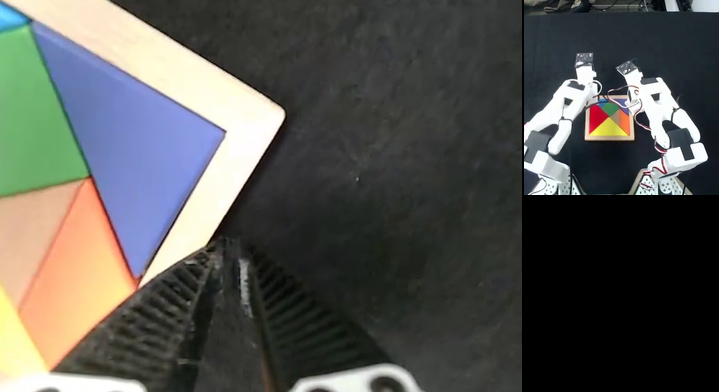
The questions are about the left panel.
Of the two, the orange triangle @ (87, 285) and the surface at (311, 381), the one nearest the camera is the surface at (311, 381).
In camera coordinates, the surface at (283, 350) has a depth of 8.9 cm.
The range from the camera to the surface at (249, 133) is 10.6 cm.
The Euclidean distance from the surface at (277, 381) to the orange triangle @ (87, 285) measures 6.6 cm.
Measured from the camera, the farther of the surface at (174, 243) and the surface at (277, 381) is the surface at (174, 243).
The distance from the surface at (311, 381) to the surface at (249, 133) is 5.9 cm.
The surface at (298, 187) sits 11.4 cm from the camera.
